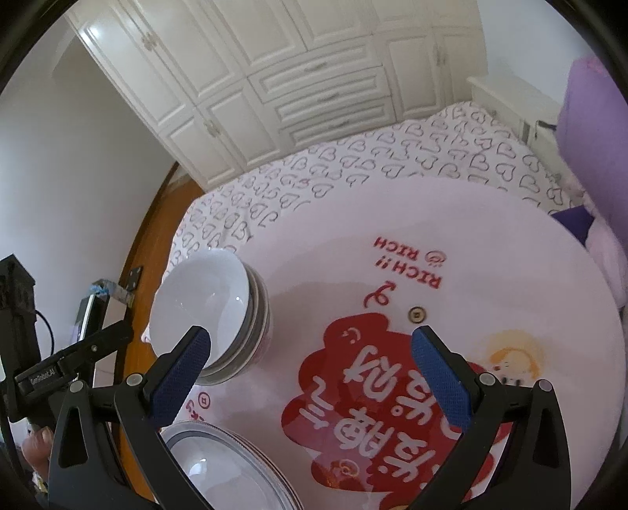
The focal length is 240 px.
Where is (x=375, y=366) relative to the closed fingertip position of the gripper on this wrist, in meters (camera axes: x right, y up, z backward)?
(0.058, -0.061, -0.067)

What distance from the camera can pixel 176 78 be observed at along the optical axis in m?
1.044

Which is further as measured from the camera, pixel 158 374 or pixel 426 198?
pixel 426 198

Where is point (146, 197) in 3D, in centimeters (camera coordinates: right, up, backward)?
(-188.9, 70.7, -229.1)

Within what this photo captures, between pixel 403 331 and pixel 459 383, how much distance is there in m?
0.149

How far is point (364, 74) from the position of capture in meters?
1.160

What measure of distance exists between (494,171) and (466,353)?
0.864m

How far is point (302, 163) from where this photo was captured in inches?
45.75

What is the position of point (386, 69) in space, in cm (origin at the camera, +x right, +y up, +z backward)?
(48.0, 118.4, -111.7)

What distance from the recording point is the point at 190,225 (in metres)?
1.268

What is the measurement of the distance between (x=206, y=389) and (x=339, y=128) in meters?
1.681

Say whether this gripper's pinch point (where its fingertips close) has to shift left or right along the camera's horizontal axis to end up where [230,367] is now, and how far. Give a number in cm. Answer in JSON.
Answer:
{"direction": "left", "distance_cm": 6.1}

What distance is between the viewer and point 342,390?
0.197 metres

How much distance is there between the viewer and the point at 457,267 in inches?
8.26

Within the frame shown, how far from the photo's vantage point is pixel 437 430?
0.478 feet

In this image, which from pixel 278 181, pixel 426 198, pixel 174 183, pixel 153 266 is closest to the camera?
pixel 426 198

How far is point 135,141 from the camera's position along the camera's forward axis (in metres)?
2.122

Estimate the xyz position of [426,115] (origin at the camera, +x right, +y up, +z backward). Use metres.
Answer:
(0.845, 1.031, -1.378)

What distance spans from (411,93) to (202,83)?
136.5cm

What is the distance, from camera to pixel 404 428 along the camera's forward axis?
0.517 ft

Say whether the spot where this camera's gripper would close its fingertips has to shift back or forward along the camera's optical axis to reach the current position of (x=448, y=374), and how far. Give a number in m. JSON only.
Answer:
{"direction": "back", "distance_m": 0.060}

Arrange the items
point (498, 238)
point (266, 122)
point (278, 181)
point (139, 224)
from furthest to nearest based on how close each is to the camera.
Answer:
1. point (139, 224)
2. point (266, 122)
3. point (278, 181)
4. point (498, 238)

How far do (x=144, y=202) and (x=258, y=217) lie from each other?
210.4 centimetres

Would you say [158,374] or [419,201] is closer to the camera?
[158,374]

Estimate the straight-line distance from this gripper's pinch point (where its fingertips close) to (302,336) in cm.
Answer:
11.9

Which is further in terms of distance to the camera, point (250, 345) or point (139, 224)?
point (139, 224)

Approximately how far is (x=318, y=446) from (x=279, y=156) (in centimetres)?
179.6
